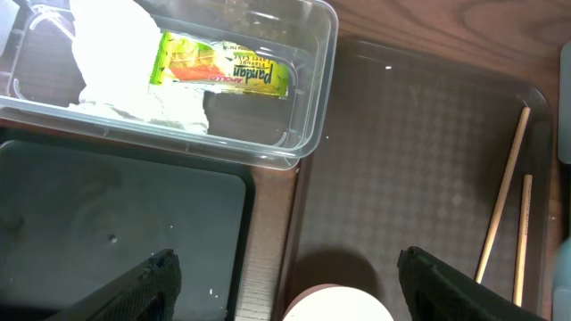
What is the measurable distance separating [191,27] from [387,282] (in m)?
0.356

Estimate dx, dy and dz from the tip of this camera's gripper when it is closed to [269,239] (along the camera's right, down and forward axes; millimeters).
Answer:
(-18, 50, 216)

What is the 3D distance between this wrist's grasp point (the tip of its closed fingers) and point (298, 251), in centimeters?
22.7

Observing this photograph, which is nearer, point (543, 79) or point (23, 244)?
point (23, 244)

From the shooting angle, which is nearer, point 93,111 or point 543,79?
point 93,111

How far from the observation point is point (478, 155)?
1.154 feet

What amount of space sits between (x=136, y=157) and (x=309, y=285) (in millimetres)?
228

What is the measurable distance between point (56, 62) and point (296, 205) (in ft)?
0.978

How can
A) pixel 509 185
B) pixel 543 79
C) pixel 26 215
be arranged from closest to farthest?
1. pixel 26 215
2. pixel 509 185
3. pixel 543 79

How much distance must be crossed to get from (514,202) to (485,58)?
18.7cm

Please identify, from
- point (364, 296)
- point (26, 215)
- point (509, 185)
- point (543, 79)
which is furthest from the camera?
point (543, 79)

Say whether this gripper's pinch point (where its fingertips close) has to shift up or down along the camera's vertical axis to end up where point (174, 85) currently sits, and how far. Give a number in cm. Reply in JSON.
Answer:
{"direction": "up", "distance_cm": 10.9}

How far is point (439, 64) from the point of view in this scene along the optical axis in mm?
359

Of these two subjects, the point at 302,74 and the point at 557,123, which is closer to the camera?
the point at 302,74

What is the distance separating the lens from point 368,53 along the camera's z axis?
349 mm

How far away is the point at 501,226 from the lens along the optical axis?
0.344 meters

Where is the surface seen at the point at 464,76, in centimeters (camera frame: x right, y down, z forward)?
(22.2, -10.7, 36.2)

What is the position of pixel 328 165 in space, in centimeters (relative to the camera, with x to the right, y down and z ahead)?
(4.6, 0.5, 32.8)

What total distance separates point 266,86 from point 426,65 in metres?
0.204

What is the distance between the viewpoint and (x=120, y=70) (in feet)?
0.915

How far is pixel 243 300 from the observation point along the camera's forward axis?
0.986ft

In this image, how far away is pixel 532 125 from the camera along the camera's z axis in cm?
36.4

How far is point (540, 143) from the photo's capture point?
1.188 ft

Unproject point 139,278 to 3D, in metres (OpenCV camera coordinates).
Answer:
(-0.039, 0.031, 0.075)

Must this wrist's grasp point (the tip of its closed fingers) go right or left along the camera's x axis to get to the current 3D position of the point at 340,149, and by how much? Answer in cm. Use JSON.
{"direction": "right", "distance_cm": 6.1}

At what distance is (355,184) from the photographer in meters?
0.329

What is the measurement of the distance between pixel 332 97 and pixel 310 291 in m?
0.210
